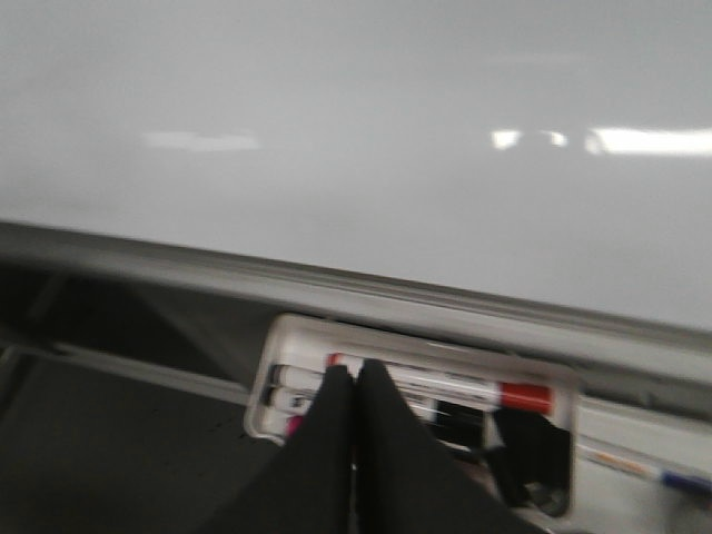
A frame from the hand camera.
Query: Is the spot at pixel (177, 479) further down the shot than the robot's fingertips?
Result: yes
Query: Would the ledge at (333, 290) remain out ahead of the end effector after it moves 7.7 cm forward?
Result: yes
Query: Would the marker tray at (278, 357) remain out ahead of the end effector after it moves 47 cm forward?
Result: no
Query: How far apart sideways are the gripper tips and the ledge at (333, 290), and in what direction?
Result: 0.010 m to the left
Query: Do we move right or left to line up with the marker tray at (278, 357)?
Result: left
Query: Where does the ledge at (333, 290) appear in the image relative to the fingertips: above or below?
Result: above
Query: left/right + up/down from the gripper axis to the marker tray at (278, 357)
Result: 0.053 m to the left; 0.125 m down
